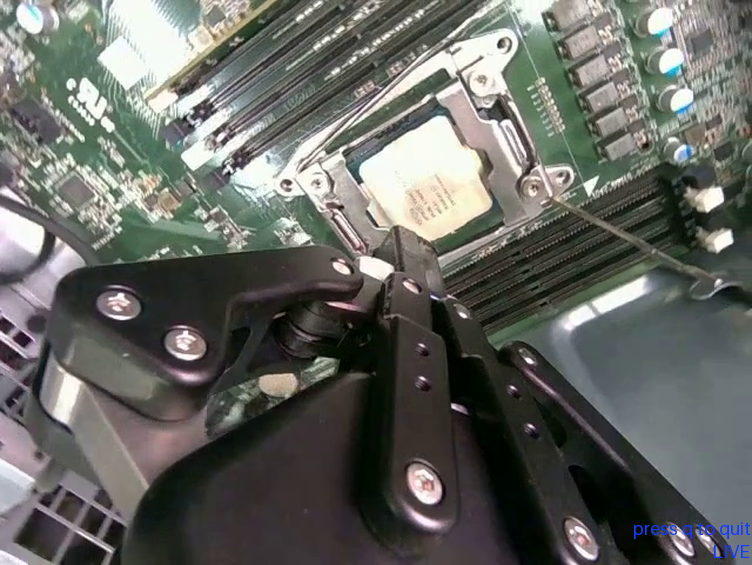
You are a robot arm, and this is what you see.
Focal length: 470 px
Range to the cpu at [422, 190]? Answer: 18.1 cm.
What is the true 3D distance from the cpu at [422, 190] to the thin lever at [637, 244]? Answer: 9.8 cm.
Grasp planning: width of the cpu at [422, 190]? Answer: 4.7 cm.
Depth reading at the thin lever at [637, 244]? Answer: 19.9 cm.
